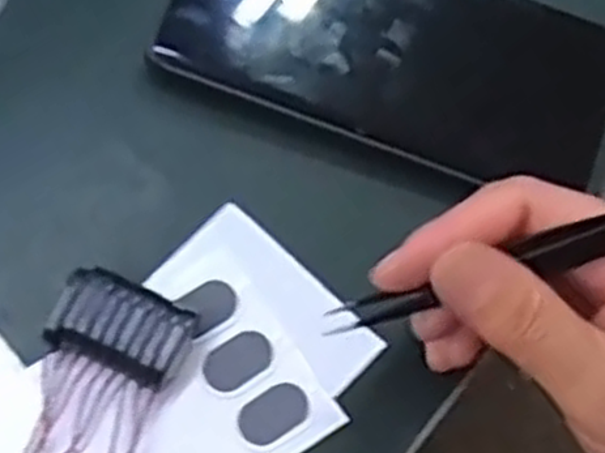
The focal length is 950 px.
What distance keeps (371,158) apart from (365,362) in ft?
0.237

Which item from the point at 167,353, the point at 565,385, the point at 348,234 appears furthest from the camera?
the point at 348,234

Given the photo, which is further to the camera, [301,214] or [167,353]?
[301,214]

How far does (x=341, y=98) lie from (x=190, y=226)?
70 mm

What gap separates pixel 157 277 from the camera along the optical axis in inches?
12.82

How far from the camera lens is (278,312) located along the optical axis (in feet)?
1.073

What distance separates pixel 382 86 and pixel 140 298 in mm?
116

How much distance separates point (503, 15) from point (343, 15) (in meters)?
0.056

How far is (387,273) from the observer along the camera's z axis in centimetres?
28.1

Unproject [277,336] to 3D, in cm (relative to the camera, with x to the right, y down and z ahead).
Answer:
(-0.9, 3.8, 32.4)

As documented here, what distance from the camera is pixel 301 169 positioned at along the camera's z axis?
344 mm

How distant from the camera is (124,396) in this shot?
30.0 centimetres

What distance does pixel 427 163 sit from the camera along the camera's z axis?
342 mm

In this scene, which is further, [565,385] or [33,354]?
[33,354]

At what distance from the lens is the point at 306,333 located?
1.069ft

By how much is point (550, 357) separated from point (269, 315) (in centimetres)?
9.8

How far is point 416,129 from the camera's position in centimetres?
34.8

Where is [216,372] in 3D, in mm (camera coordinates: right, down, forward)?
(-29, 50, 318)

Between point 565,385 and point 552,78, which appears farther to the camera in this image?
point 552,78

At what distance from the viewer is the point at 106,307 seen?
11.87 inches

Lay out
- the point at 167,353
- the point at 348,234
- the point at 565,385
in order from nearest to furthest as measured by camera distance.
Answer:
the point at 565,385 → the point at 167,353 → the point at 348,234

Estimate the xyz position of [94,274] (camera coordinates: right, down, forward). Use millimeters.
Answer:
(-68, 16, 306)

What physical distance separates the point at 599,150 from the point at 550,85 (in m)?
0.028
